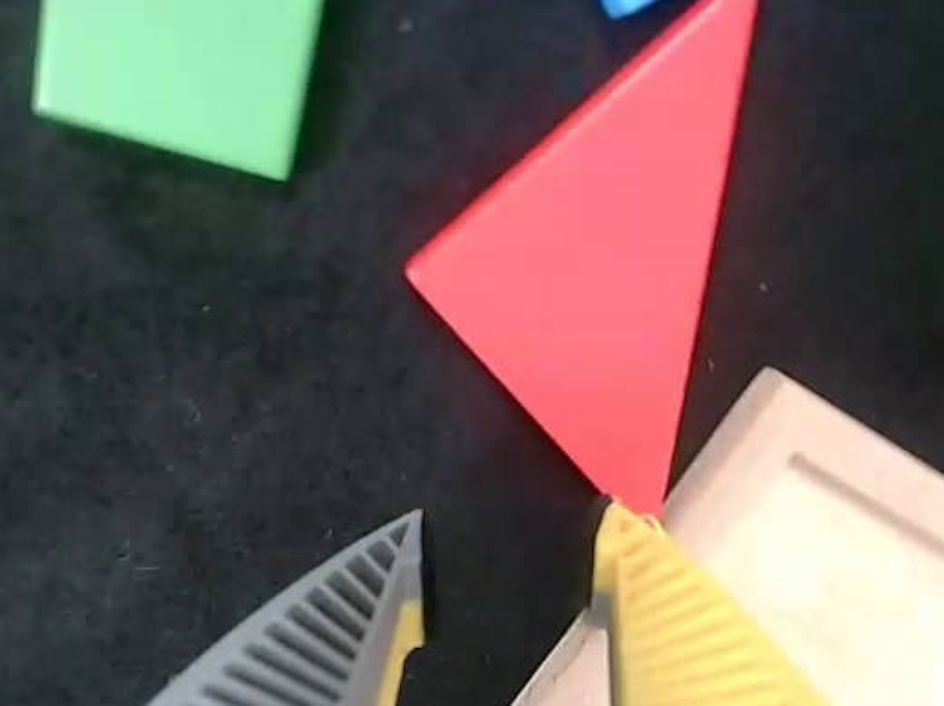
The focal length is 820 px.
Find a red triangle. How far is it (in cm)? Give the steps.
Position in the image: (616, 294)
Edges: (472, 203), (710, 250)
Size in pixels = √((710 − 472)² + (250 − 203)²) = 243 px
Actual size ≈ 4.4 cm
Distance from the camera = focal length × actual size / size in pixels = 820 × 4.4 / 243 = 14.8 cm
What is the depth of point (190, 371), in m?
0.152
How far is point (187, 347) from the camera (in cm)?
15.0
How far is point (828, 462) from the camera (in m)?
0.168
